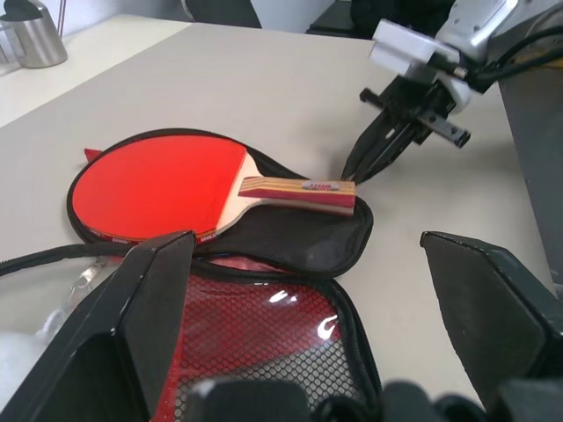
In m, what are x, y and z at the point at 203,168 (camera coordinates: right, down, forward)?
(-0.071, -0.041, 0.324)

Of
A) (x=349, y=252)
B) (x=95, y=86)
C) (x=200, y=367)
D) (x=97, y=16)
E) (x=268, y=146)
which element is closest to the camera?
(x=200, y=367)

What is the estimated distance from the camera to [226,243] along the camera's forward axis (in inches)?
10.05

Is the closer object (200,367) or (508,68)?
(200,367)

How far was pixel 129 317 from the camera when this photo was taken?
0.202ft

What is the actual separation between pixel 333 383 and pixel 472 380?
12.8cm

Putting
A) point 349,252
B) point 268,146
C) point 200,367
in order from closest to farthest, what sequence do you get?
point 200,367, point 349,252, point 268,146

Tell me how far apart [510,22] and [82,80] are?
1.802ft

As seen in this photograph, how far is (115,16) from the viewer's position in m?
0.780

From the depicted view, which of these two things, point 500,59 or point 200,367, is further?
point 500,59

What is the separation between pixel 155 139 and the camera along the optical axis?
36.3 cm

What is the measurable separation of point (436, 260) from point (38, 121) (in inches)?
19.54

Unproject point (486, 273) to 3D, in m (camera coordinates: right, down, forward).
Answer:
(0.044, 0.013, 0.073)

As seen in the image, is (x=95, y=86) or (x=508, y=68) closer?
(x=508, y=68)

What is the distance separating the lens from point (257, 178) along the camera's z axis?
307mm

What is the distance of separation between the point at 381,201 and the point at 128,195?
0.217m

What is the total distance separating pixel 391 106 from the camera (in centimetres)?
27.5

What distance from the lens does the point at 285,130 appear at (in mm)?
392

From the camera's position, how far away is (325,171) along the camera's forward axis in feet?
1.097

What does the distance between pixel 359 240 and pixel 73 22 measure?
2.596 feet

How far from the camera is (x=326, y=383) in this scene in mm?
190

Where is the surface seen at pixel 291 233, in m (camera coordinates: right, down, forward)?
(0.009, 0.016, 0.263)

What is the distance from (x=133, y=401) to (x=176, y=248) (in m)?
0.034
